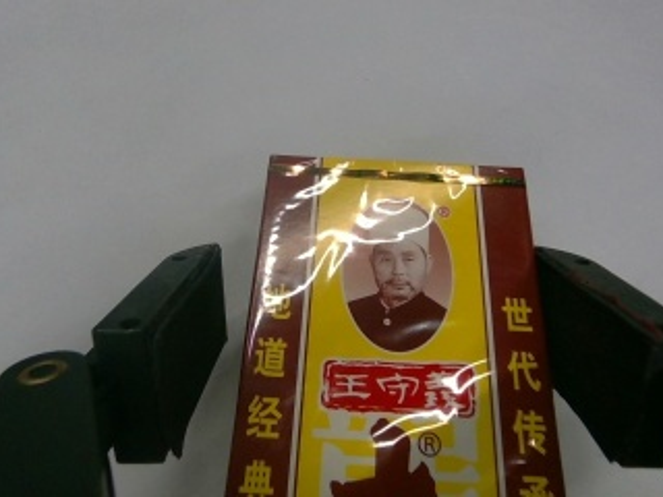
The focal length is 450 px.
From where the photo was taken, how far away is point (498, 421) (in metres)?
0.081

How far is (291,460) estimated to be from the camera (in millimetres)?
78

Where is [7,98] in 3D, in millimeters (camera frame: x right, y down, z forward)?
(-102, -47, 141)

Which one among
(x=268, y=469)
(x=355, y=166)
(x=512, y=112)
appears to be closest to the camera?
(x=268, y=469)

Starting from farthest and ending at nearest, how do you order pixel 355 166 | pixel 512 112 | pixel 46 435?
pixel 512 112 > pixel 355 166 > pixel 46 435

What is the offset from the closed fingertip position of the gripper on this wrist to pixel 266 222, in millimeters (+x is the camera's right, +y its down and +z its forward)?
(-24, -13, -17)

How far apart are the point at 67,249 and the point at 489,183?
109mm

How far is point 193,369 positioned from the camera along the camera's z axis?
8.0 cm

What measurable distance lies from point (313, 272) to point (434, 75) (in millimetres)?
89

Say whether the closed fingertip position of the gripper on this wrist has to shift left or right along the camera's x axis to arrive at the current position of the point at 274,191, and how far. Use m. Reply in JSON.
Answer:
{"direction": "left", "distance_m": 0.022}

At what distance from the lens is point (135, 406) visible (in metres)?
0.066

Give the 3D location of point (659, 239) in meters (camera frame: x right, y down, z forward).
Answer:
(0.090, -0.003, 0.122)

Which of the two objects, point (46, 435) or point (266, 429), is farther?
point (266, 429)

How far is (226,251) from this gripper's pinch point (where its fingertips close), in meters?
0.039

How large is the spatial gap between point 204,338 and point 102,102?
97mm

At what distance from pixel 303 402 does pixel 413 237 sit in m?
0.040

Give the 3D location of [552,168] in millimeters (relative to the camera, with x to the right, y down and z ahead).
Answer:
(65, -23, 131)

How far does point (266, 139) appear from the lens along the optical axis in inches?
5.30

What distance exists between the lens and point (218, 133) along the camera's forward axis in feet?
0.445

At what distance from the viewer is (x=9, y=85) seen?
143 millimetres

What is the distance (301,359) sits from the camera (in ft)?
0.279

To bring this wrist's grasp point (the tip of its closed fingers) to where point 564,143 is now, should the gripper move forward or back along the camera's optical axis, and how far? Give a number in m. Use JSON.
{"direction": "forward", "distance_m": 0.021}

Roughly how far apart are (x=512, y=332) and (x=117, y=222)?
0.340 ft

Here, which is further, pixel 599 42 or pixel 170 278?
pixel 599 42

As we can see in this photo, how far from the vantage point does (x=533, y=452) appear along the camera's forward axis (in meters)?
0.079

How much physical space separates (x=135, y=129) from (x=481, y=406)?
12.1 cm

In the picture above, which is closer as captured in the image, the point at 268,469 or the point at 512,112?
the point at 268,469
